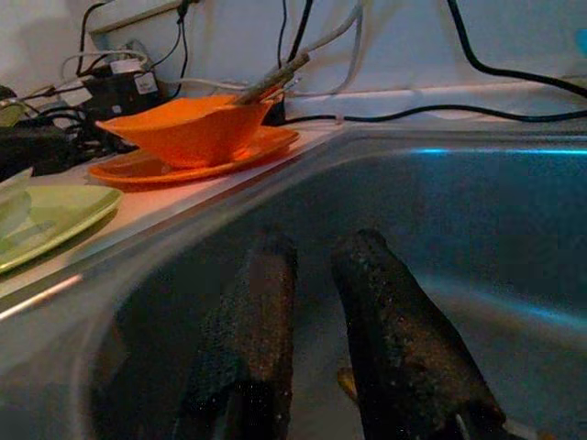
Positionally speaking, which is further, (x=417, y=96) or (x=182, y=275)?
(x=417, y=96)

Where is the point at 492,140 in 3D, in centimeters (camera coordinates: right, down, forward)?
(17.8, -6.7, 32.3)

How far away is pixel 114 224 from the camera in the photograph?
282 mm

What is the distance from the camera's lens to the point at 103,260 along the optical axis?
227 mm

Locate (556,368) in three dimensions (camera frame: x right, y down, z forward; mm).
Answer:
(221, 127, 306)

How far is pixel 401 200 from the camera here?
35.6cm

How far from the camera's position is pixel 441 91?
1.333 feet

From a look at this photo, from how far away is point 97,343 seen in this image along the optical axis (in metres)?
0.169

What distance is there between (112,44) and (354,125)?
0.586 metres

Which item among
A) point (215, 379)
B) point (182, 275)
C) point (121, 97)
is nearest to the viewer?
point (215, 379)

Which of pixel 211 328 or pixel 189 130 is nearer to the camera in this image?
pixel 211 328

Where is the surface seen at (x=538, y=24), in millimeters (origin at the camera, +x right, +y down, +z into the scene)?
(225, -175, 334)

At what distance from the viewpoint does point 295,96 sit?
52.7cm

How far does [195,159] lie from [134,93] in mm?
352

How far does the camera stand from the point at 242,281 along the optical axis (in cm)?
7.3

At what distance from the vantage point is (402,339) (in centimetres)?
6.1

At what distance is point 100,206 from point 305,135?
24.8 centimetres

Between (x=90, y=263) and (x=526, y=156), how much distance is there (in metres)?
0.335

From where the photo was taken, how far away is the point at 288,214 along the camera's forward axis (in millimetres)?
314

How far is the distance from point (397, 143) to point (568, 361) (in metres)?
0.239

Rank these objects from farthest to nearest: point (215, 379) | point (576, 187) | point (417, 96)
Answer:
point (417, 96)
point (576, 187)
point (215, 379)

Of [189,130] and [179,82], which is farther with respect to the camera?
[179,82]

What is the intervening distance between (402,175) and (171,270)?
23.0 centimetres
